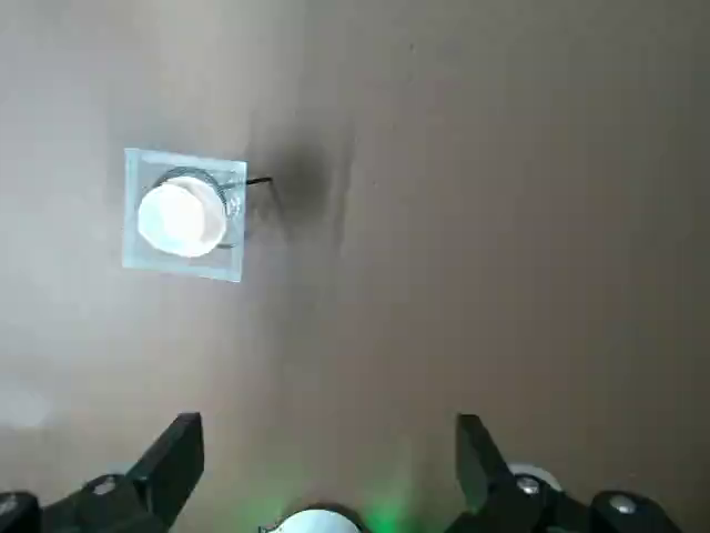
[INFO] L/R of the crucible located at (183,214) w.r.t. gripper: left
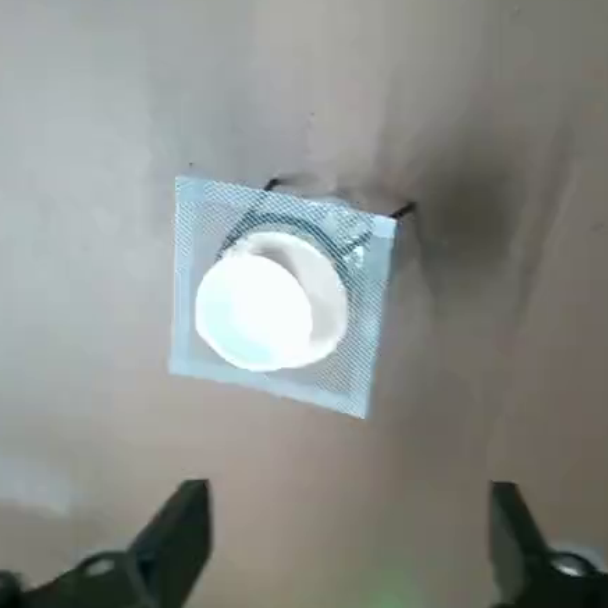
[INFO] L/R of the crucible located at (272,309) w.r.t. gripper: left
